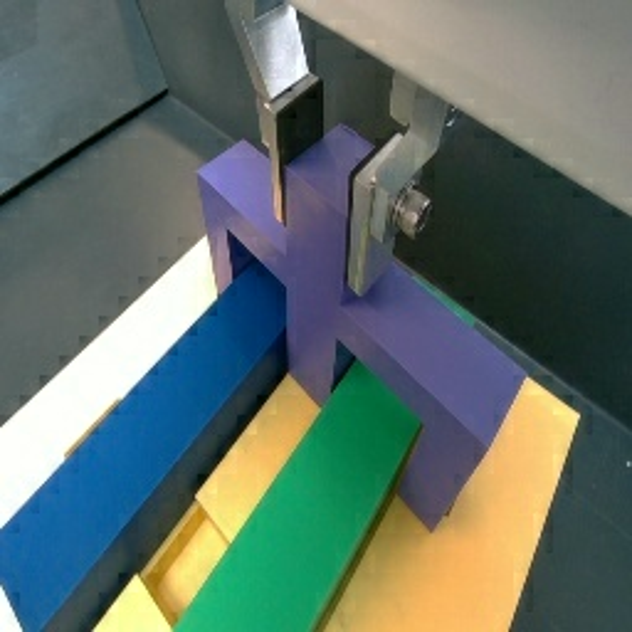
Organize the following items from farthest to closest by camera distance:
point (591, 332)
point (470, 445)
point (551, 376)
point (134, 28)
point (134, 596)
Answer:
point (134, 28), point (551, 376), point (591, 332), point (134, 596), point (470, 445)

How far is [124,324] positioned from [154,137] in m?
0.243

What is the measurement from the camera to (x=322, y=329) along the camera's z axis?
17.2 cm

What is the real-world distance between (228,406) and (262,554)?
5.3 centimetres

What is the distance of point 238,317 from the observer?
7.67 inches

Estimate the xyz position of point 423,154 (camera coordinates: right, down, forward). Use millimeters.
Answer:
(33, -35, 111)

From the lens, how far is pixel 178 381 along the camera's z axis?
17.8 cm

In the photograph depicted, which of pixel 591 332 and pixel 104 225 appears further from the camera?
pixel 104 225

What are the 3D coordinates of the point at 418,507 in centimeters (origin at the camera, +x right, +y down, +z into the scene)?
(4.9, 6.4, 17.1)

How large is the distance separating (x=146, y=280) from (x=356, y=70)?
207 millimetres

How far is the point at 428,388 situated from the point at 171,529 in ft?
0.419

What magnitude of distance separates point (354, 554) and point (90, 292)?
0.266 m

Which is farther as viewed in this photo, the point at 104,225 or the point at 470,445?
the point at 104,225

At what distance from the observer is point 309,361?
0.190 meters

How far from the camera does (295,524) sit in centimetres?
14.8

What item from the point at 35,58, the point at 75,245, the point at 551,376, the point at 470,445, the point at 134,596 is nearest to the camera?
the point at 470,445

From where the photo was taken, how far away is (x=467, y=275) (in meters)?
0.290

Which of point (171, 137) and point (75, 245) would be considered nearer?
point (75, 245)

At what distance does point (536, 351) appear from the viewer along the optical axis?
27.5 centimetres

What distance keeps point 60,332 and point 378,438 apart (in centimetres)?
25.6

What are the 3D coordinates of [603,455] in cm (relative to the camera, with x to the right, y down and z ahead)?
(18.9, 6.7, 24.4)

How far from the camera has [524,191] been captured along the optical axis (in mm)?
246

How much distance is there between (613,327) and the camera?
0.238 metres
